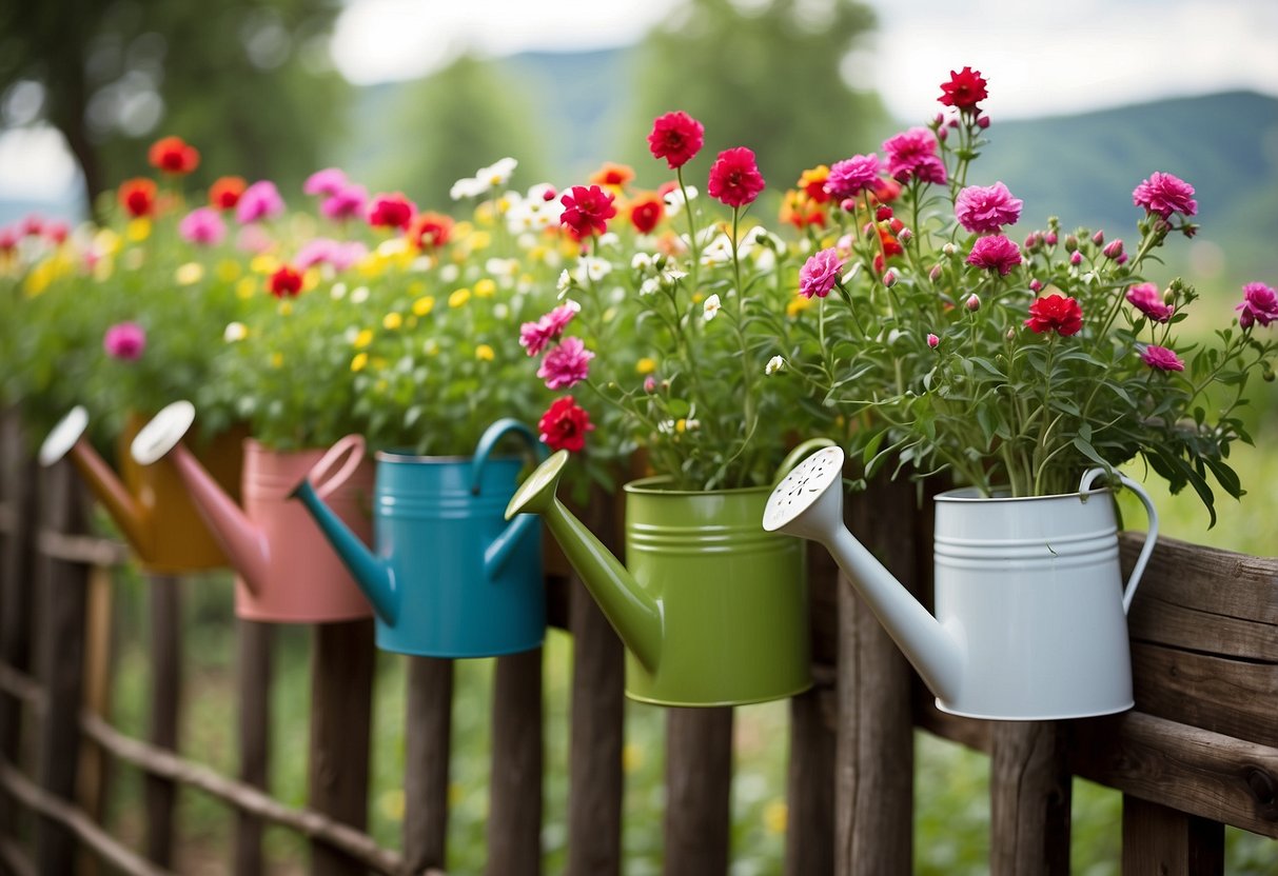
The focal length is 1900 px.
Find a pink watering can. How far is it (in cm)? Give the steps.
Pixel: (275, 521)
Edge pixels: (160, 412), (370, 611)
Size in pixels = √((370 - 160)² + (611 - 412)²) = 289 px
Physical size ≈ 33.5 cm
Depth = focal length × physical size / size in pixels = 1900 × 33.5 / 289 = 220.2 cm
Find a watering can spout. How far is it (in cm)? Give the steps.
Pixel: (868, 575)
Edge pixels: (791, 473), (958, 692)
Size in pixels = √((958 - 791)² + (692 - 473)²) = 275 px
Physical size ≈ 22.9 cm
Depth = focal length × physical size / size in pixels = 1900 × 22.9 / 275 = 158.2 cm
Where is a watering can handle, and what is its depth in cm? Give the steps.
Pixel: (1147, 534)
Edge pixels: (1116, 472), (1129, 606)
Size in pixels = √((1129 - 1116)² + (606 - 472)²) = 135 px
Physical size ≈ 11.3 cm
Depth = focal length × physical size / size in pixels = 1900 × 11.3 / 135 = 159.0 cm
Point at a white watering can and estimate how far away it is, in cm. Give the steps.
Pixel: (994, 593)
Edge pixels: (771, 497), (1127, 650)
Size in pixels = √((1127 - 771)² + (650 - 497)²) = 387 px
Physical size ≈ 31.8 cm
Depth = focal length × physical size / size in pixels = 1900 × 31.8 / 387 = 156.1 cm
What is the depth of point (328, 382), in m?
2.190
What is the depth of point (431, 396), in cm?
206.5
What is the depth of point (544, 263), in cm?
215.8
